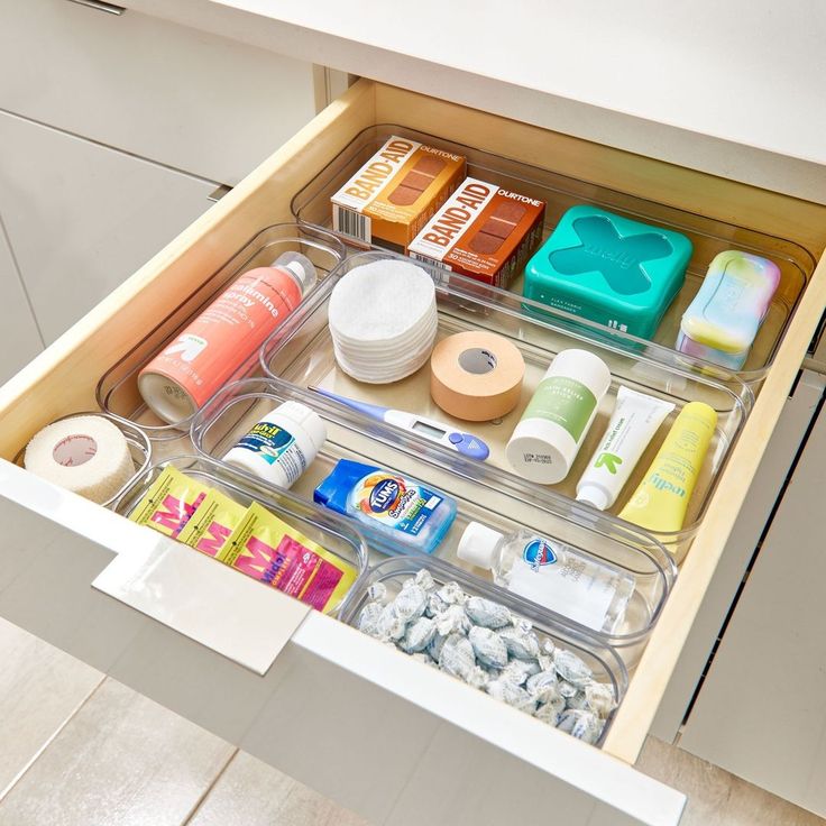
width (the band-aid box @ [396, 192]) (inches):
2.5
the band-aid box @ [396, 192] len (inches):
4.1
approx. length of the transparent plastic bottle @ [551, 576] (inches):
4.2
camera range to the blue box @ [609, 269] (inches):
40.8
